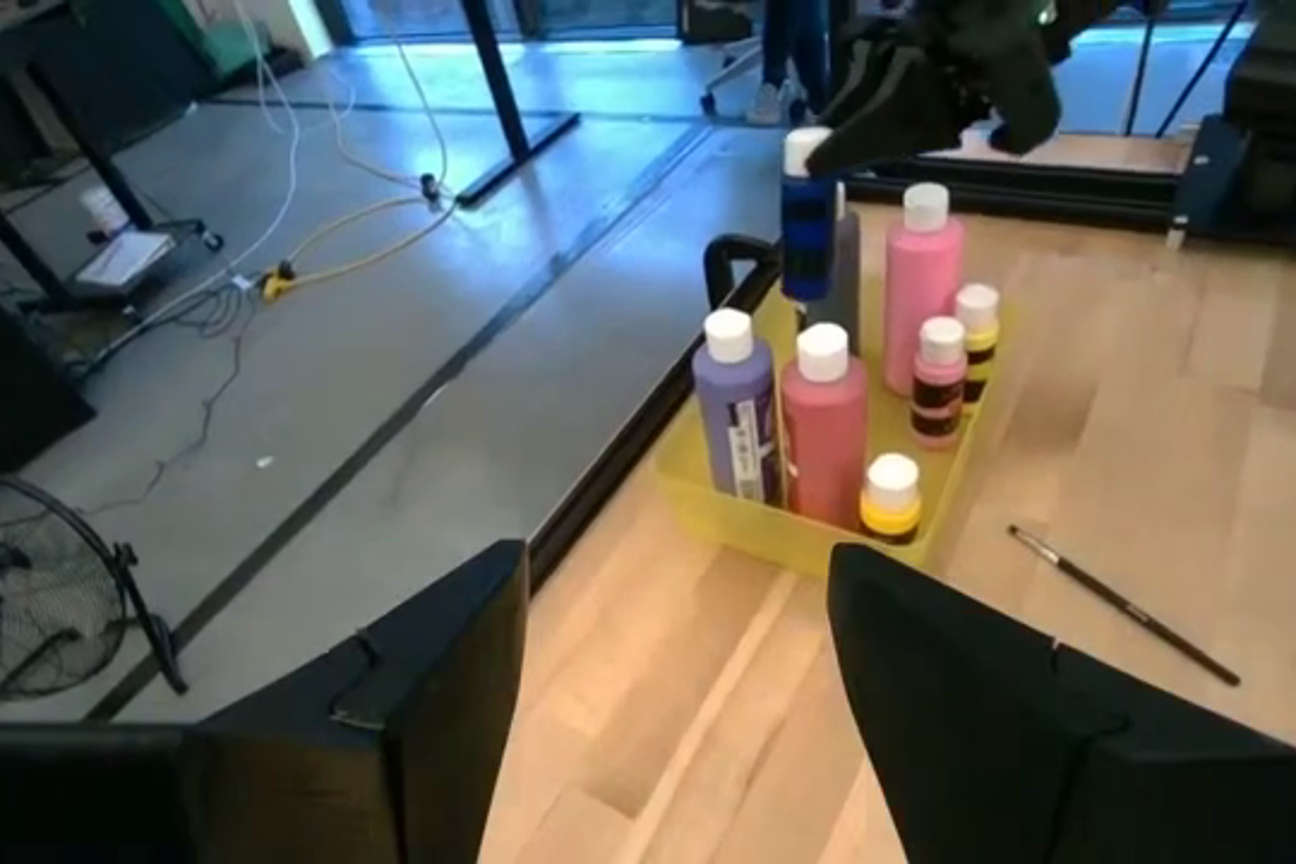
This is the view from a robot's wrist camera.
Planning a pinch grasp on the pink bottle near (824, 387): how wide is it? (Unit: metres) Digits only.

0.044

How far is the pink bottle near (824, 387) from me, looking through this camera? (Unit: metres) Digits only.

0.435

